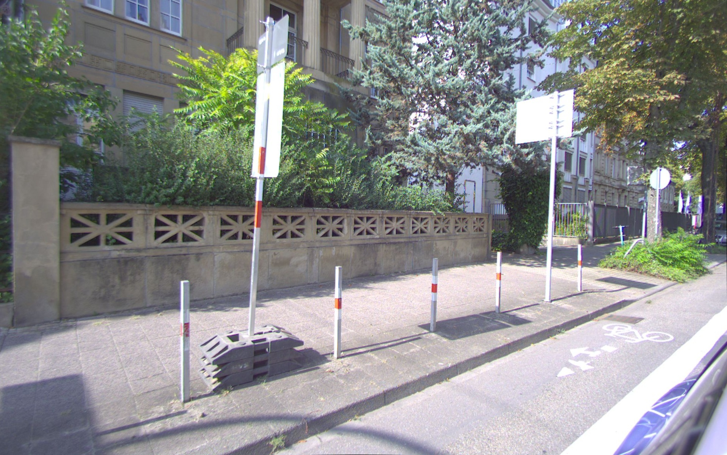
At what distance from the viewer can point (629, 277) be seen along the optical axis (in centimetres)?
953

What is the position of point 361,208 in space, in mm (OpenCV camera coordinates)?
(67, -325, 8828)

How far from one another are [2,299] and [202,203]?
242cm

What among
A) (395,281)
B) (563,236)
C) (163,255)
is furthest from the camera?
(563,236)

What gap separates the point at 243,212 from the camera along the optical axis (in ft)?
19.8

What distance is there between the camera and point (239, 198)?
20.0 feet

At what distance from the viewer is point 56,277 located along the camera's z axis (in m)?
4.43

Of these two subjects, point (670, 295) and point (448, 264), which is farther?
point (448, 264)

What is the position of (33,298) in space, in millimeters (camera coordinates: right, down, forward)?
(-3700, 827, 4271)

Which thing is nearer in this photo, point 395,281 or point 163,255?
point 163,255

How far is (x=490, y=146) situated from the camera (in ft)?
31.1

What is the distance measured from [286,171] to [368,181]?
193 centimetres

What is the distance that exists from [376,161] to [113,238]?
5.83 meters

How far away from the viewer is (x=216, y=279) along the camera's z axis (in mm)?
5734

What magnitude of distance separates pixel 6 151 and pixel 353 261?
539 cm

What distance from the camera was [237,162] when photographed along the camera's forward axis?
21.2ft

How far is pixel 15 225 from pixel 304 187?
4.74 metres

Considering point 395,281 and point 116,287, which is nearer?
point 116,287

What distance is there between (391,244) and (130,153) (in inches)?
207

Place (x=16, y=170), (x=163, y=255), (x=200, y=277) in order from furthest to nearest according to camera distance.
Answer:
(x=200, y=277) > (x=163, y=255) > (x=16, y=170)

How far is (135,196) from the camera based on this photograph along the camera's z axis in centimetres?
508

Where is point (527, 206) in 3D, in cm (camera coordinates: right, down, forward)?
(590, -56, 1315)

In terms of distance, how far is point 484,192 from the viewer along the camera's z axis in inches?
912
